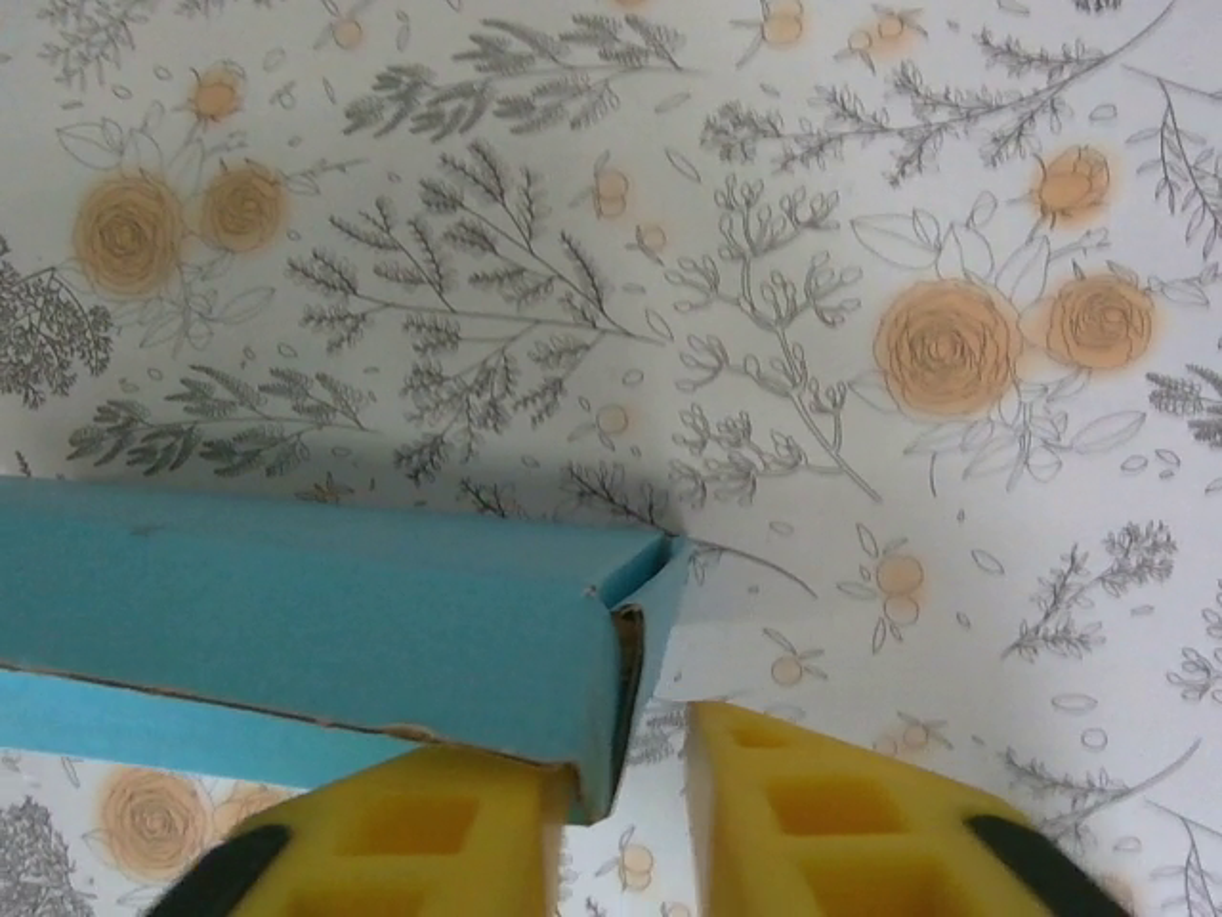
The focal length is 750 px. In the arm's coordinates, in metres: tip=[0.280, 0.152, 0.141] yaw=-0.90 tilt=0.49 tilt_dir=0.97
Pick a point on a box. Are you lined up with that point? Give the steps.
Box: at (273, 640)
Going straight down, the gripper lands at: (689, 591)
Gap right in the picture ~ -0.041 m
Gap up in the picture ~ 0.015 m (measured in the arm's xy plane; from this camera angle, the point appears below the landing spot)
Picture right, in the arm's axes = (cos(yaw), sin(yaw)) = (cos(-0.90), sin(-0.90)) = (0.622, -0.783)
Picture up, in the arm's axes = (-sin(yaw), cos(yaw)) = (0.783, 0.622)
Move = gap right * picture right + gap up * picture up = -0.041 * (0.622, -0.783) + 0.015 * (0.783, 0.622) = (-0.014, 0.041) m
Target = tip + move = (0.280, 0.152) + (-0.014, 0.041) = (0.266, 0.193) m
Distance to move = sqrt((-0.014)**2 + 0.041**2) = 0.043 m
Lined up (within 0.02 m)? 0.043 >= 0.02, so no
